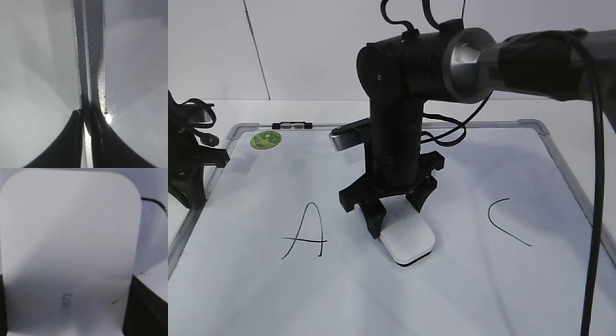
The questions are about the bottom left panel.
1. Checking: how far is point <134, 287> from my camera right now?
About 99 millimetres from the camera.
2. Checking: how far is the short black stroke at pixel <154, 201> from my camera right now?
About 118 millimetres from the camera.
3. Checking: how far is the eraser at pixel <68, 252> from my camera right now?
About 95 millimetres from the camera.
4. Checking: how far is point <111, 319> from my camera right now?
About 109 millimetres from the camera.
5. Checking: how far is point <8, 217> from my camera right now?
About 88 millimetres from the camera.
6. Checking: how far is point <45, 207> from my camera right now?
About 88 millimetres from the camera.
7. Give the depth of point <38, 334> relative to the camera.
110 millimetres, roughly.
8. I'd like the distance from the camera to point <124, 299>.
Depth: 105 millimetres.
